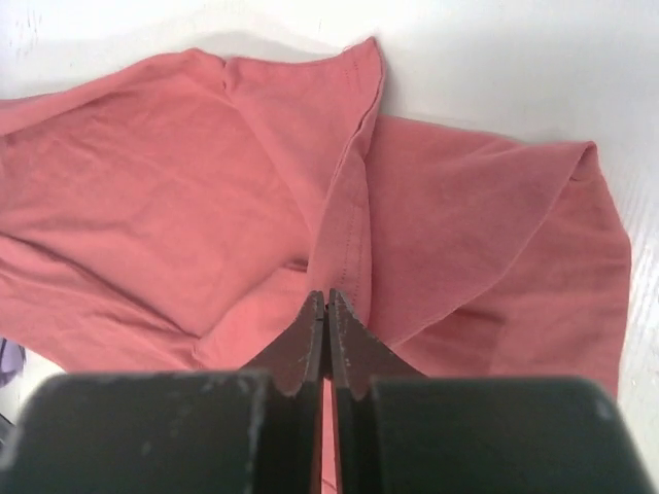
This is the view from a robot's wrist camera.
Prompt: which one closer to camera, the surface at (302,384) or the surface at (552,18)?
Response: surface at (302,384)

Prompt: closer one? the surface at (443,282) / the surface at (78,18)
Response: surface at (443,282)

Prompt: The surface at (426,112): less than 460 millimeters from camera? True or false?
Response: True.

